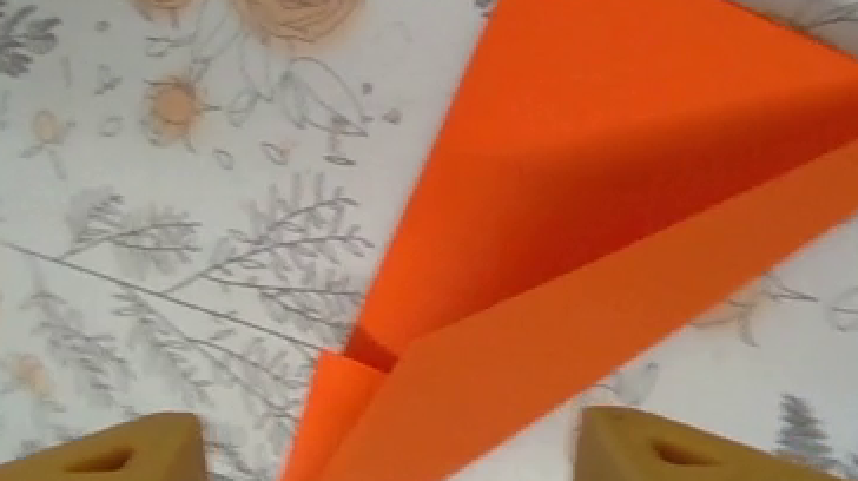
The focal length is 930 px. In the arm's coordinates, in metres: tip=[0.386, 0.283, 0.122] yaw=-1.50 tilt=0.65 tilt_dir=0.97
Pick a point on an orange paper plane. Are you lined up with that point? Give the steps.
Orange paper plane: pixel (649, 142)
Where the gripper would land if lowered vertically: (636, 276)
Error right in the image ≈ -0.001 m
Error up in the image ≈ 0.023 m
Image right, in the arm's axes = (cos(yaw), sin(yaw)) = (cos(-1.50), sin(-1.50)) = (0.071, -0.997)
Image up, in the arm's axes = (-sin(yaw), cos(yaw)) = (0.997, 0.071)
Move = error right · image right + error up · image up = -0.001 · (0.071, -0.997) + 0.023 · (0.997, 0.071) = (0.023, 0.003) m
Goal = tip + move = (0.386, 0.283) + (0.023, 0.003) = (0.409, 0.286) m
Distance to move = √(0.023² + 0.003²) = 0.023 m
Lined up (within 0.02 m)? 0.023 ≥ 0.02, so no
